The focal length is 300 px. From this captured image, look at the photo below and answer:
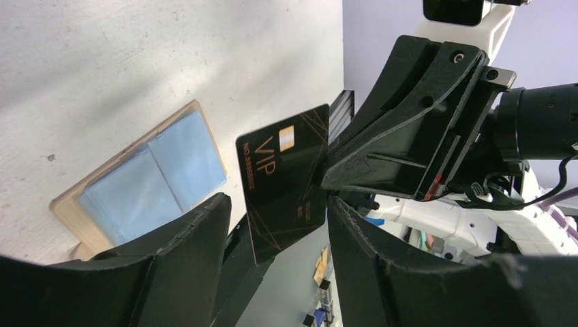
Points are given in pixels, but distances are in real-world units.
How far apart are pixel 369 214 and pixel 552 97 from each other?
1.032 ft

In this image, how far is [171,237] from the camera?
8.9cm

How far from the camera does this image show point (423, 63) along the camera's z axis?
190 mm

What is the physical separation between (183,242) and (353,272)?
52 millimetres

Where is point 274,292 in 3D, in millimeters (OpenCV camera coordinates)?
(-26, 254, 595)

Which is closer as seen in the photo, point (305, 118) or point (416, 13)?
point (305, 118)

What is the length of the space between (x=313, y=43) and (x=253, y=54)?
186 millimetres

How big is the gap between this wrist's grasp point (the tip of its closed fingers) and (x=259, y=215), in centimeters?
1.4

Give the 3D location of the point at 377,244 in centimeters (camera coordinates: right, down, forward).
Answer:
(2.6, 2.2, 8.4)

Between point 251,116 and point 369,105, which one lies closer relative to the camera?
point 369,105

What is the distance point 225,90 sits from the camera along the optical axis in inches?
13.57

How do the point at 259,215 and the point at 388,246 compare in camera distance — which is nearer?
the point at 388,246

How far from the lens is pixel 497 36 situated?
19.1 cm

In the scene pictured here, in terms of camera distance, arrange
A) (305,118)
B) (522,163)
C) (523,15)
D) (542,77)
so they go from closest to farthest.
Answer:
(305,118) < (522,163) < (523,15) < (542,77)

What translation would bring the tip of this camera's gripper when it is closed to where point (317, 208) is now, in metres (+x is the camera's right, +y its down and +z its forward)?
(0.023, 0.008, 0.028)

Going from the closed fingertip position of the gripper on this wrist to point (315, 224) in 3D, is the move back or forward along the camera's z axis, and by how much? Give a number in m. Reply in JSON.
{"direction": "forward", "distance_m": 0.034}

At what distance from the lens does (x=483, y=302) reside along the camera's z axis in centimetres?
3.6

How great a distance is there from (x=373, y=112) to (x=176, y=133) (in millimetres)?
197

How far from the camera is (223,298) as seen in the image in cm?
43.3

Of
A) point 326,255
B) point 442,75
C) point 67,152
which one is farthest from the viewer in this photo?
point 326,255

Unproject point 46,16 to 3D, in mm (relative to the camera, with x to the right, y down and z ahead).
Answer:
(-151, -94, 183)

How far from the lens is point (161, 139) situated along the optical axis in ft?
0.905

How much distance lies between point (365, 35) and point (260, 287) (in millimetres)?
567

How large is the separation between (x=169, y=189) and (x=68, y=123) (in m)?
0.109

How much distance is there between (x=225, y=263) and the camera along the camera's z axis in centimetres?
41.8

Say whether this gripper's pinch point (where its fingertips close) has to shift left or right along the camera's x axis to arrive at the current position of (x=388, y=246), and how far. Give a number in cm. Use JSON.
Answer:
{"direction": "right", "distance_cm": 3.3}

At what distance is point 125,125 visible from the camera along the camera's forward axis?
24.5 cm
